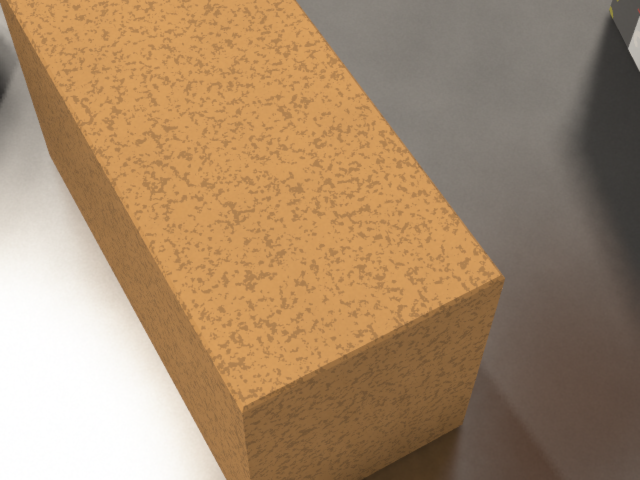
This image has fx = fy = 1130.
Prompt: What's the difference between how far point <85, 426> is and how far point <383, 412> is from the camera? In mm, please.
Response: It's 42 mm deeper.

Prompt: What's the difference between how far point <151, 405> is and how far point <141, 163> is from the camera? In mm, please.
Response: It's 57 mm deeper.

Prompt: What's the difference between how far point <491, 251> is and how far point <177, 69> is from the camera? In mm, please.
Response: It's 70 mm deeper.

Prompt: Estimate depth: point <268, 342>. In mm, please.
Response: Somewhere near 239 mm.

Prompt: If you measured straight from point <491, 251> to point <177, 69> with a ruler, what would you get? In mm, please.
Response: They're about 121 mm apart.

Prompt: I'd like to know the distance between point <141, 163> and point <85, 426>. In mm, please.
Response: Roughly 92 mm.

